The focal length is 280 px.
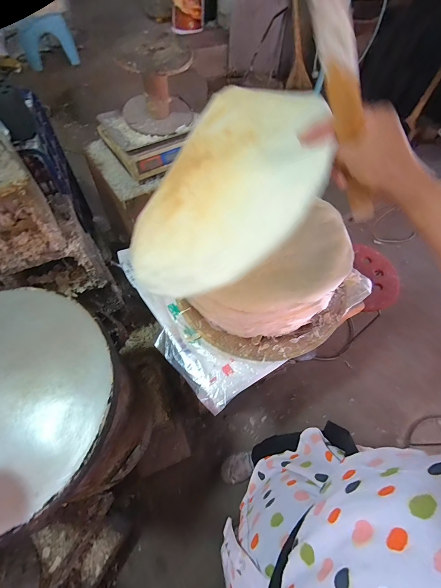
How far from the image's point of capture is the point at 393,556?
0.18 m

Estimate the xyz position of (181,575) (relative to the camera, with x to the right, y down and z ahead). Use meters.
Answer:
(-0.129, 0.925, 0.906)

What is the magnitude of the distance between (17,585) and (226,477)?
654mm

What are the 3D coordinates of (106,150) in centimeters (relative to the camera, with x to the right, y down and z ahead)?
(-42.9, -53.7, 106.5)

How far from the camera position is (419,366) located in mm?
1362

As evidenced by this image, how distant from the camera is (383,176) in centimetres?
30.7

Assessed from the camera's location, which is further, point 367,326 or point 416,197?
point 367,326

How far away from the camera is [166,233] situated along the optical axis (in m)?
0.45

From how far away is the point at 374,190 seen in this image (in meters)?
0.32

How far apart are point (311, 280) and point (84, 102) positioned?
2241mm

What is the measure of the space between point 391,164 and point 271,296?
1.030 feet

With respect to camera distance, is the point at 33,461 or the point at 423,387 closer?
the point at 33,461

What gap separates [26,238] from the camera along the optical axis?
2.053 feet

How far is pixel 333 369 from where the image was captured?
1.32 meters

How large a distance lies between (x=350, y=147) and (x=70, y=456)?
538 mm

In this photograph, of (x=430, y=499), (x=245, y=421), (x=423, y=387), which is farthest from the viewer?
(x=423, y=387)

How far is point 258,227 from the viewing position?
1.133ft

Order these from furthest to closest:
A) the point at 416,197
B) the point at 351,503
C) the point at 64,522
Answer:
the point at 64,522
the point at 416,197
the point at 351,503

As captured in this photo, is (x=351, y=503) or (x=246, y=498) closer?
(x=351, y=503)

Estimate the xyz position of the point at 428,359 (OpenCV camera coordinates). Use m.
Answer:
(0.989, 0.312, 1.368)

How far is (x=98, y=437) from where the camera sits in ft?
1.37

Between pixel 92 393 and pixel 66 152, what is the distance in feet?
5.76

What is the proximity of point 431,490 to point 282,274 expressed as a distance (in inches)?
17.79
